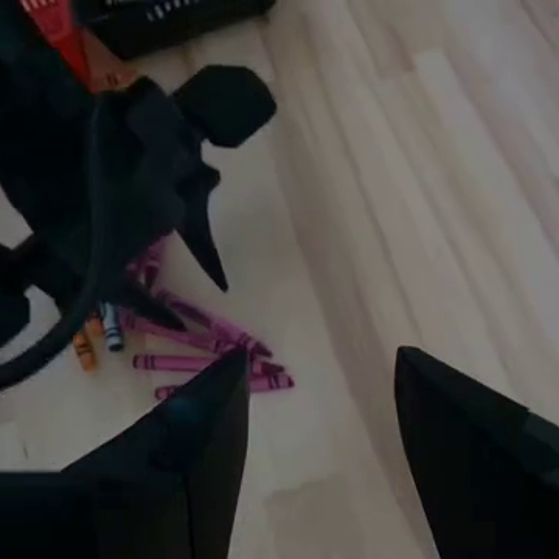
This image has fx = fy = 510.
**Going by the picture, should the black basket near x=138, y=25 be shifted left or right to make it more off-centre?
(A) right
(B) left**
B

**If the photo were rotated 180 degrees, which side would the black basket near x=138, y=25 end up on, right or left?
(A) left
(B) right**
B

